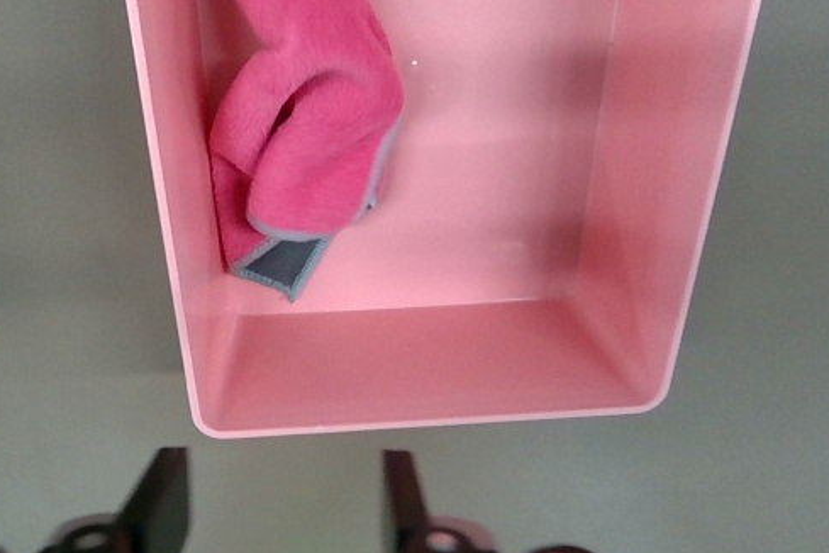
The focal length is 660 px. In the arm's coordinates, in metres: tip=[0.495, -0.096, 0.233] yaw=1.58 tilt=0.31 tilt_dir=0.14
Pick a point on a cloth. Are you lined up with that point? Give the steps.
Cloth: at (297, 126)
Going straight down, the gripper lands at: (291, 201)
Offset right in the image ≈ 0.005 m
Offset up in the image ≈ 0.042 m
Image right, in the arm's axes = (cos(yaw), sin(yaw)) = (cos(1.58), sin(1.58)) = (-0.009, 1.000)
Image up, in the arm's axes = (-sin(yaw), cos(yaw)) = (-1.000, -0.009)
Move = offset right × image right + offset up × image up = 0.005 × (-0.009, 1.000) + 0.042 × (-1.000, -0.009) = (-0.042, 0.005) m
New position = tip + move = (0.495, -0.096) + (-0.042, 0.005) = (0.453, -0.091) m
Distance to move = √((-0.042)² + 0.005²) = 0.042 m
Lined up (within 0.02 m)? 0.042 ≥ 0.02, so no
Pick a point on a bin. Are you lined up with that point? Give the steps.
Bin: at (702, 177)
Going straight down, the gripper lands at: (291, 201)
Offset right in the image ≈ 0.186 m
Offset up in the image ≈ 0.028 m
Image right, in the arm's axes = (cos(yaw), sin(yaw)) = (cos(1.58), sin(1.58)) = (-0.009, 1.000)
Image up, in the arm's axes = (-sin(yaw), cos(yaw)) = (-1.000, -0.009)
Move = offset right × image right + offset up × image up = 0.186 × (-0.009, 1.000) + 0.028 × (-1.000, -0.009) = (-0.030, 0.186) m
New position = tip + move = (0.495, -0.096) + (-0.030, 0.186) = (0.465, 0.090) m
Distance to move = √((-0.030)² + 0.186²) = 0.188 m
Lined up (within 0.02 m)? 0.188 ≥ 0.02, so no
